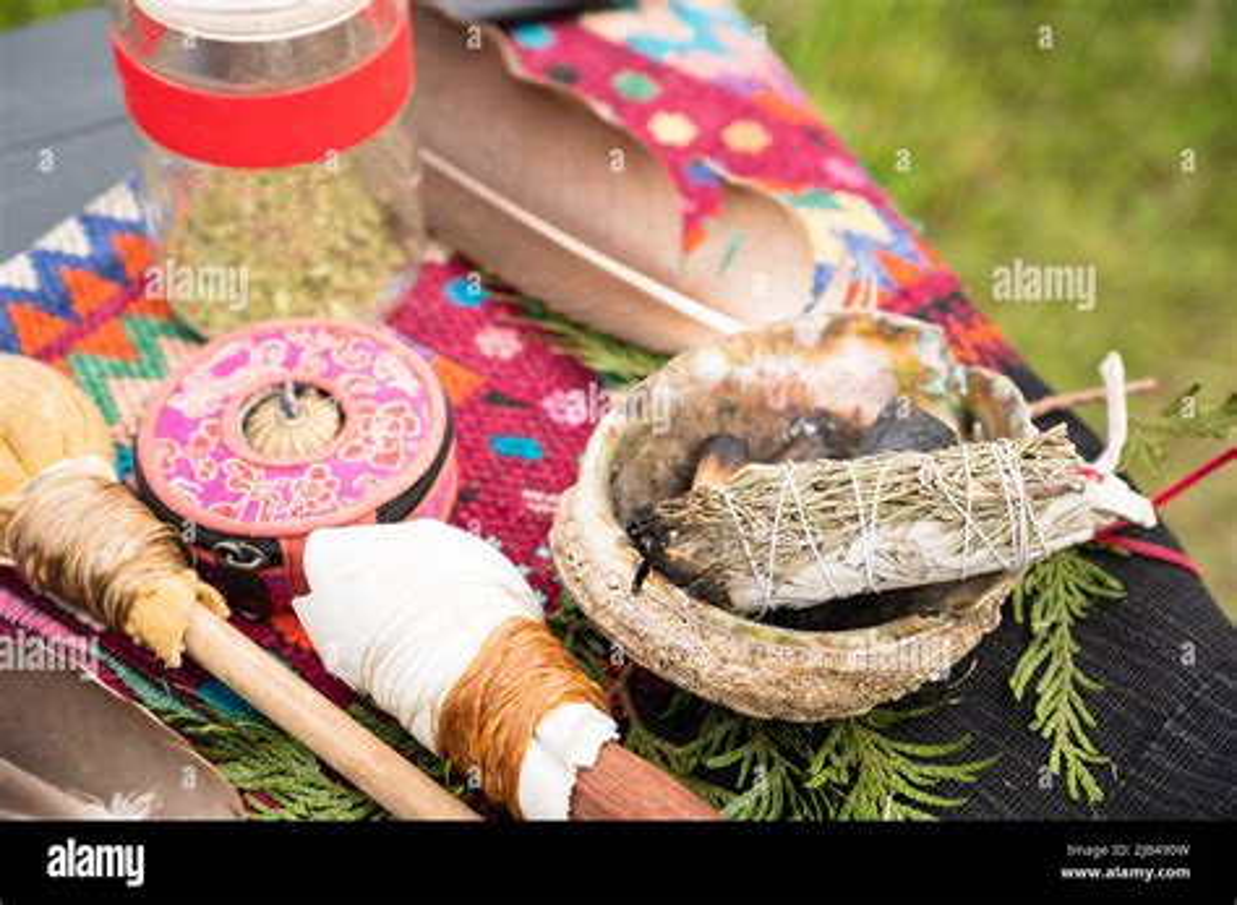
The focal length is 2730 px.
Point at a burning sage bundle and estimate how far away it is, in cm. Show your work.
Location: (880, 520)
Endpoints: (645, 551), (1141, 499)
Size in pixels = √((1141 - 645)² + (551 - 499)²) = 499 px
Real size ≈ 11.7 cm
Depth = focal length × real size / size in pixels = 2730 × 11.7 / 499 = 64.0 cm
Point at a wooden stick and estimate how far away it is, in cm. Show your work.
Location: (317, 723)
Endpoints: (189, 624), (476, 817)
Size in pixels = √((476 - 189)² + (817 - 624)²) = 346 px
Real size ≈ 8.4 cm
Depth = focal length × real size / size in pixels = 2730 × 8.4 / 346 = 66.3 cm
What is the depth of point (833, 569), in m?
0.643
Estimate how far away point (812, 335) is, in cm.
70.3
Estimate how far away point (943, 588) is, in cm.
65.9
